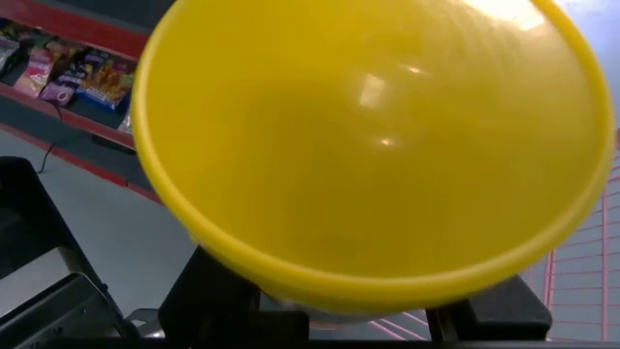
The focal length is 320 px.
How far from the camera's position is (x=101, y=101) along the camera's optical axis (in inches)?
35.08

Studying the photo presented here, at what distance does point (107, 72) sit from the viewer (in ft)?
3.06

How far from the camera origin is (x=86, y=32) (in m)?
0.45

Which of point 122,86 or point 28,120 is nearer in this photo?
point 122,86

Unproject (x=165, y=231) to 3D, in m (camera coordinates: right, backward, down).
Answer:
(-0.566, -1.248, 0.221)

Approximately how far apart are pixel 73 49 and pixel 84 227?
0.70 meters

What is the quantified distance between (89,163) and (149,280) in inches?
22.21

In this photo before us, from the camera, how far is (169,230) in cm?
124.7

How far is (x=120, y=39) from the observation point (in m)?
0.43

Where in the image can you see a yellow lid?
(379, 136)

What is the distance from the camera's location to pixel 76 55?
1.00 metres

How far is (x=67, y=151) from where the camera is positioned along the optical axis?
4.409ft

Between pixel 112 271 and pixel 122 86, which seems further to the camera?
pixel 112 271

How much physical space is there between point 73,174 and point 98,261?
427 millimetres

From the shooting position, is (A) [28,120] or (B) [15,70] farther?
(A) [28,120]

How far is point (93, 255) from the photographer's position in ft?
4.07

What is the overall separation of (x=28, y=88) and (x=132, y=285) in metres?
0.74

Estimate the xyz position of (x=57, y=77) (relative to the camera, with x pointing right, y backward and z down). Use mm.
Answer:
(-780, -980, -305)
